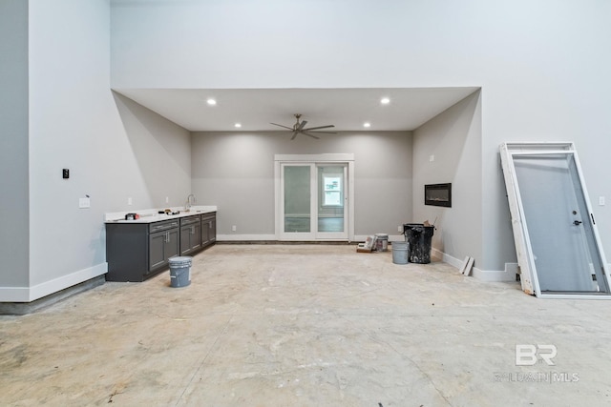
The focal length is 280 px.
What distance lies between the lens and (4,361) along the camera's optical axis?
2098 millimetres

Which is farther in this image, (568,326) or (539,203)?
(539,203)

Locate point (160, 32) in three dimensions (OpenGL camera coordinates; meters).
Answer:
(-2.14, 2.52, -4.18)

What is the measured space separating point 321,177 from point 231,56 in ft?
12.5

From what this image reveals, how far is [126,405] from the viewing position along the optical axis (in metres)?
1.65

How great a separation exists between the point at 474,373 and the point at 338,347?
0.96 metres

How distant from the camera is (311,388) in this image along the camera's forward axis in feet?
5.90

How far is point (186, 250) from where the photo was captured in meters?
5.41

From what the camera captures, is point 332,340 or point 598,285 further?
point 598,285

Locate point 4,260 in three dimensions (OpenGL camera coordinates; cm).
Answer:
(-318, -60, -299)

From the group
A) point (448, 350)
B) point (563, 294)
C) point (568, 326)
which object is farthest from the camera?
point (563, 294)

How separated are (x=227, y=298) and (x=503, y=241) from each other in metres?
3.91

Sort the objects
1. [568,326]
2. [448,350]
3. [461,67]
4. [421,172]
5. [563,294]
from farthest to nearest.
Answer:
1. [421,172]
2. [461,67]
3. [563,294]
4. [568,326]
5. [448,350]

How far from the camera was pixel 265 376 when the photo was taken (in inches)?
75.3

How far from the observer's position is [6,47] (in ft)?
9.70

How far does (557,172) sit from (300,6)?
4.36m

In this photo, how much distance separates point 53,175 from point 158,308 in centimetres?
196

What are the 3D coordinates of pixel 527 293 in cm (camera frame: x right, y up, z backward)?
(278, -112, -355)

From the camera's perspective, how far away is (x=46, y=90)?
316cm

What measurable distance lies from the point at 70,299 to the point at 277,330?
269 centimetres

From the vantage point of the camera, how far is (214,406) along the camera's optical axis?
164 centimetres

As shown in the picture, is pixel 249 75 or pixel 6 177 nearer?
pixel 6 177

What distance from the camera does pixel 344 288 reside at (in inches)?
149
